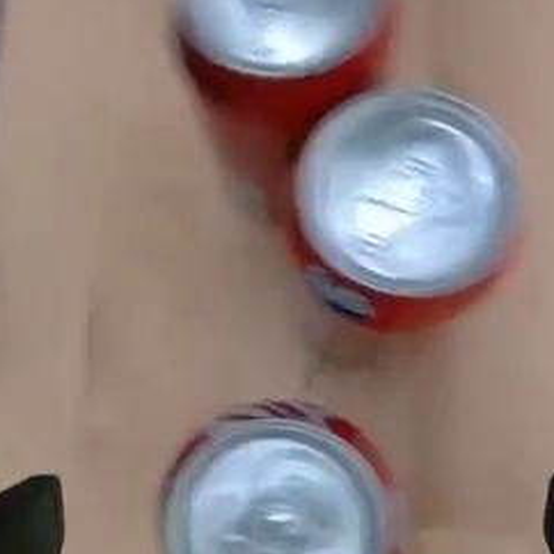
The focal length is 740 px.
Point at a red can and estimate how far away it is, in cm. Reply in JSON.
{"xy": [282, 24], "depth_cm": 19.5}
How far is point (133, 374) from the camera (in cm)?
31.3
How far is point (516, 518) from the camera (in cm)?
29.2
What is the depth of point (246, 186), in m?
0.277
